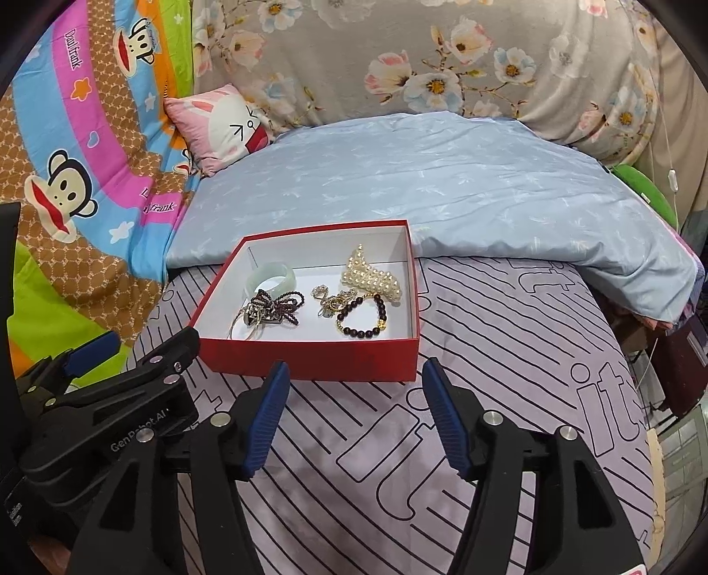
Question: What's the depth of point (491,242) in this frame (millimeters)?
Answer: 332mm

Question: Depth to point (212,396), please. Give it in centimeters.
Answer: 25.5cm

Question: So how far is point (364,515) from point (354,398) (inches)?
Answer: 4.3in

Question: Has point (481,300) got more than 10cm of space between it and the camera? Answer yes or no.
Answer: yes

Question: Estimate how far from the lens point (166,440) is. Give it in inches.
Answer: 2.5in

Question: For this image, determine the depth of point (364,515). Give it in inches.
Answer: 6.4in

